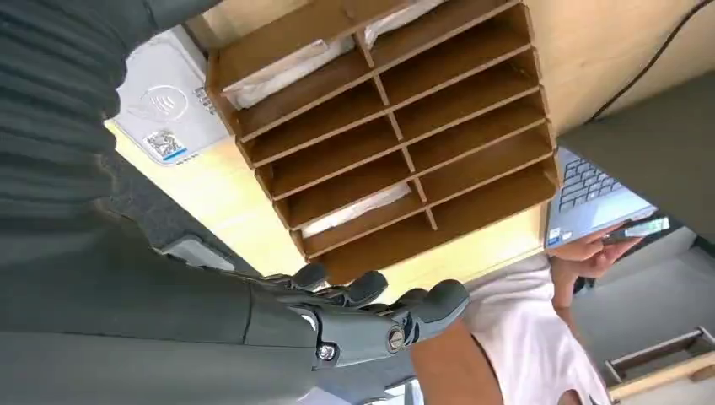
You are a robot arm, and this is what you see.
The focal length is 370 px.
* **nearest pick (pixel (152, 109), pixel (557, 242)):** Pixel (152, 109).
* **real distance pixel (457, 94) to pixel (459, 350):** 54 cm.
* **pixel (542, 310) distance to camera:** 77 cm.
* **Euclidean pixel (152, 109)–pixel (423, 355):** 60 cm.
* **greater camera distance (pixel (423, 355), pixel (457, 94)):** Pixel (423, 355).
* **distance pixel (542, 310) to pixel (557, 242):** 25 cm.
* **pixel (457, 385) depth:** 62 cm.
